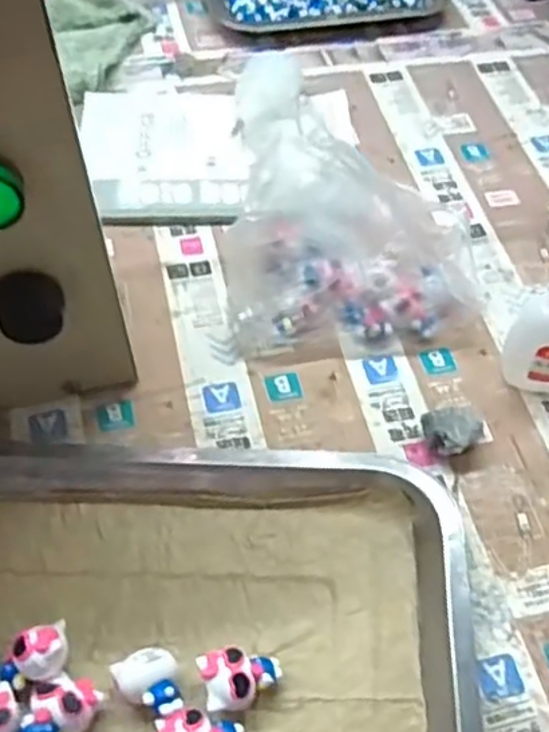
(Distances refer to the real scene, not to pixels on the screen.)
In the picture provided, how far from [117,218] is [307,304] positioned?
0.152 meters

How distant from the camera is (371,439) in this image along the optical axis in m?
0.422

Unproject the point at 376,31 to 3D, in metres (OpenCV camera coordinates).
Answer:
(0.091, -0.288, 0.689)

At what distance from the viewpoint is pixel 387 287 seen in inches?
18.44

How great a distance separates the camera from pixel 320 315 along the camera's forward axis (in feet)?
1.500

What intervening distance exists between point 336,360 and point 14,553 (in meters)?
0.205

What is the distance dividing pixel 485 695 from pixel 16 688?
20.5 centimetres

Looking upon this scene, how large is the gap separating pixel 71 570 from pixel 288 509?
109 mm

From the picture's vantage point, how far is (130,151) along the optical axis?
568mm

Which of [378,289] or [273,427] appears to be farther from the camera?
[378,289]

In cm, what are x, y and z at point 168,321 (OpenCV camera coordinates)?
(-6.3, -2.5, 47.7)

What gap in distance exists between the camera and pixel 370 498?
0.385 m

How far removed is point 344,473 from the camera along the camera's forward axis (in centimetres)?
38.9

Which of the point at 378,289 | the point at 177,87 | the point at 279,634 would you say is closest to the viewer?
the point at 279,634

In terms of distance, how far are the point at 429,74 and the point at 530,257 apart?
214mm

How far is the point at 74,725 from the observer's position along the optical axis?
0.310 meters

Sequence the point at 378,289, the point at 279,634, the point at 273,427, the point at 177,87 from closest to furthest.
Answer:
1. the point at 279,634
2. the point at 273,427
3. the point at 378,289
4. the point at 177,87

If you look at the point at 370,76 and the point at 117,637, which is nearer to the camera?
the point at 117,637

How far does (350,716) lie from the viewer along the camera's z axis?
320 millimetres

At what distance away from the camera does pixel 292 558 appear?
0.371 m

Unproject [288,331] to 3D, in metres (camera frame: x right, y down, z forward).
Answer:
(0.009, -0.019, 0.454)

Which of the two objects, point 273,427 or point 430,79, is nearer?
point 273,427

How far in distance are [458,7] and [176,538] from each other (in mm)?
568
